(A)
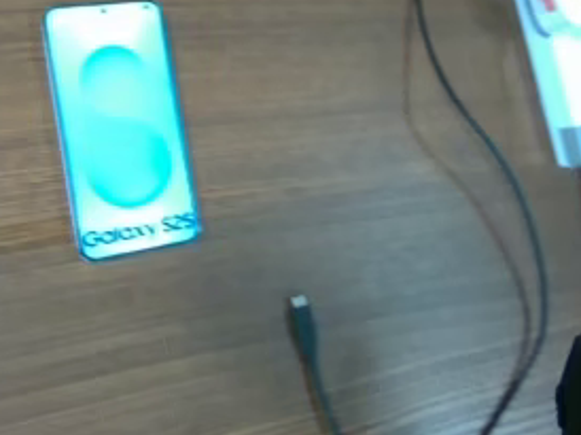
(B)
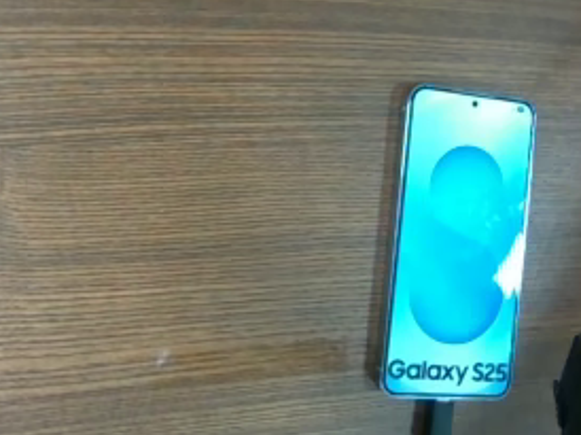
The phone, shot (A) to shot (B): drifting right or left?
right
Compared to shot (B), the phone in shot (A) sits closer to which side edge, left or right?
left
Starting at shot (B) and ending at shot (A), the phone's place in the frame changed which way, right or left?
left
